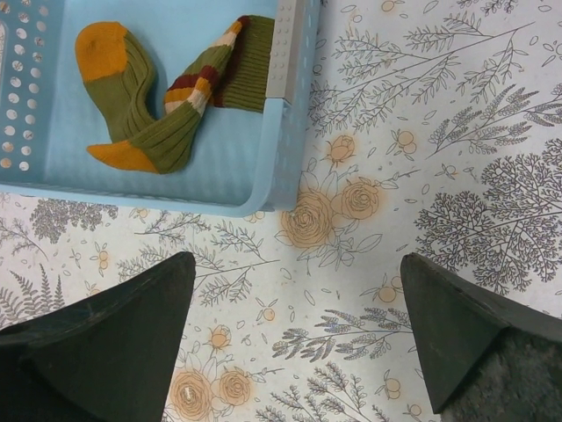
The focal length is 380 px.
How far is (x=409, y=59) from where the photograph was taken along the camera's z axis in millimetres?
257

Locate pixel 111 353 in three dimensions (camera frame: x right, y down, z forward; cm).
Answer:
(-3.8, 3.2, 8.6)

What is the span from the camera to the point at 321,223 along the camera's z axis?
0.895 feet

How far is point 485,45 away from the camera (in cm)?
23.9

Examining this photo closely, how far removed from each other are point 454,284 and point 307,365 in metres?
0.192

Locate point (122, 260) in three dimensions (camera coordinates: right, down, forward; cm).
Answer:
(-14.0, 4.4, 34.1)

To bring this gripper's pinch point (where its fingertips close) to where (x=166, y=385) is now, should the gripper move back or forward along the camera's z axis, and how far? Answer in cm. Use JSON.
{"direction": "back", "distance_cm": 2.7}

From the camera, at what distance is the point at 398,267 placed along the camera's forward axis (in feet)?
0.822

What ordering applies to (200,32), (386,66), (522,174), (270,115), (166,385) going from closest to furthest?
(166,385) < (270,115) < (522,174) < (386,66) < (200,32)

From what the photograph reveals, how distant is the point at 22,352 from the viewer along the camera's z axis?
6.0cm

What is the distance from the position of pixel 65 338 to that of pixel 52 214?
1.177ft

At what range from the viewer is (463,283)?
10.3 centimetres

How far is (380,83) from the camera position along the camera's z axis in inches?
10.37

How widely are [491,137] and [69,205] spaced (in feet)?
1.192

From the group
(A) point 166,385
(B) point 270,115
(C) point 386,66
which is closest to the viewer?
(A) point 166,385

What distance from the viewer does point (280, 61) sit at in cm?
20.2

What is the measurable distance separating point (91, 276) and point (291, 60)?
0.272m

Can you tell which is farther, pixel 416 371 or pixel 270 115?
pixel 416 371

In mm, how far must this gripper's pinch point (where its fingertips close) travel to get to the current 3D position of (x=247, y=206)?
63

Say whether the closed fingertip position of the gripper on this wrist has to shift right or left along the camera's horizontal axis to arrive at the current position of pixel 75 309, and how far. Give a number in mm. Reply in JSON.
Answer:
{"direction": "left", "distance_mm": 55}

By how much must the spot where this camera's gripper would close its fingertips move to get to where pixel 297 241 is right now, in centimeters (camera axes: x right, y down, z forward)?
(0.6, 0.2, 13.0)

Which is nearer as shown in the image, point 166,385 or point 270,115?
point 166,385

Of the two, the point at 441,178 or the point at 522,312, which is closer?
the point at 522,312

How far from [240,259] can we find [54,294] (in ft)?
0.669

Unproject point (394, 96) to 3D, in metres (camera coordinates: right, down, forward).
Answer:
(0.079, -0.079, 0.259)

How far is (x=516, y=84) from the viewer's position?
0.230 metres

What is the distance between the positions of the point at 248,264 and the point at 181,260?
16.0 centimetres
